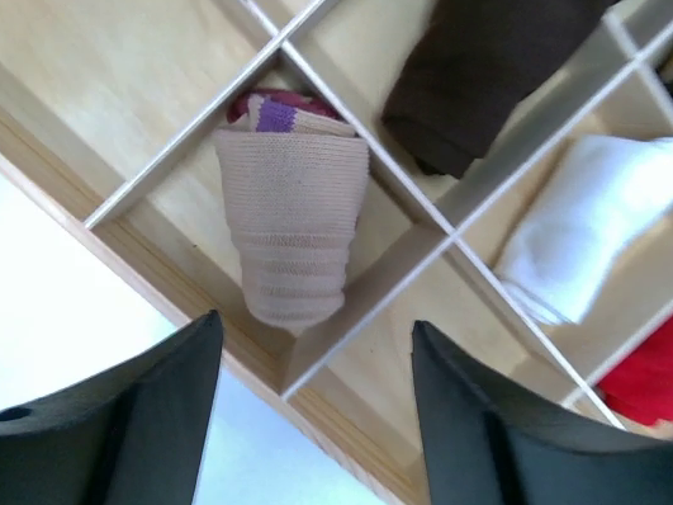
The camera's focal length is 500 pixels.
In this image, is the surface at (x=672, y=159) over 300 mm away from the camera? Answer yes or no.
No
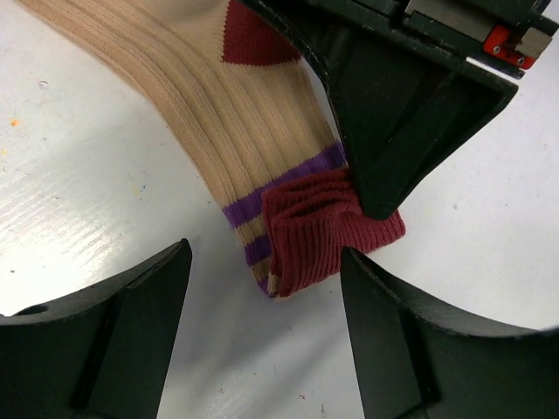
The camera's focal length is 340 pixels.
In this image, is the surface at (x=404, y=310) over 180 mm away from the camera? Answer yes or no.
No
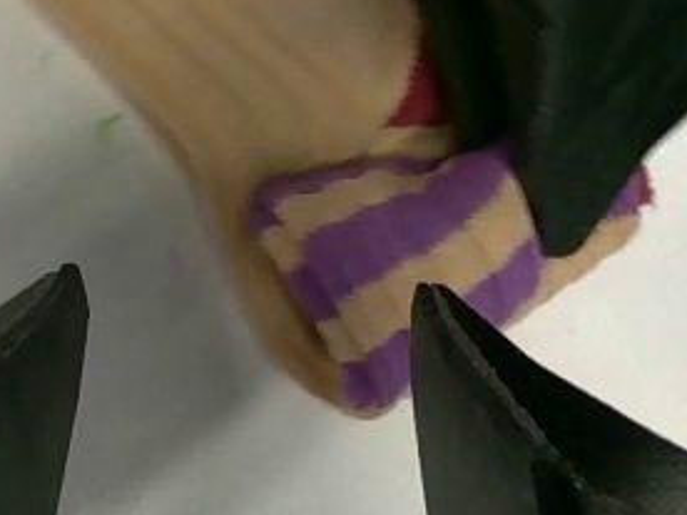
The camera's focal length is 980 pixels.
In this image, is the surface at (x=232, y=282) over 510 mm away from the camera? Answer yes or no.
No
